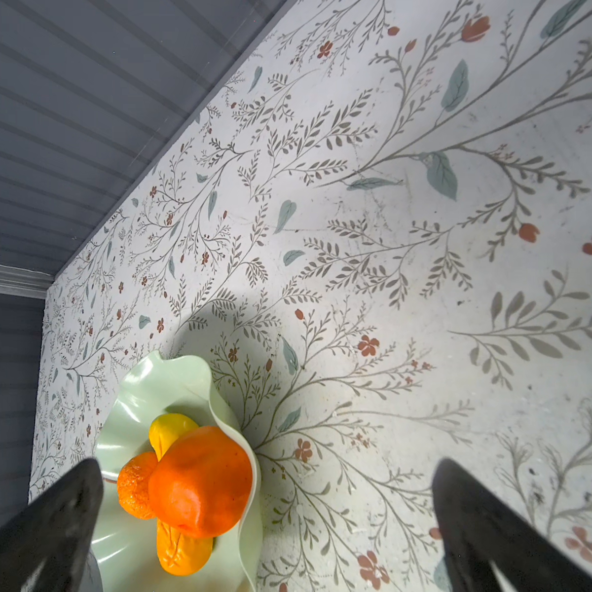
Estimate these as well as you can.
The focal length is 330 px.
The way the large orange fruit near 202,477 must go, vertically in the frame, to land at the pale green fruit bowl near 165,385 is up.
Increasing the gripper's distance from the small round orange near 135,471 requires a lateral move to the right.
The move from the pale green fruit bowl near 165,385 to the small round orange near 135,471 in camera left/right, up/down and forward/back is 22 mm to the left, 69 mm down and 13 mm back.
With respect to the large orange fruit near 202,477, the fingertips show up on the right side of the frame.
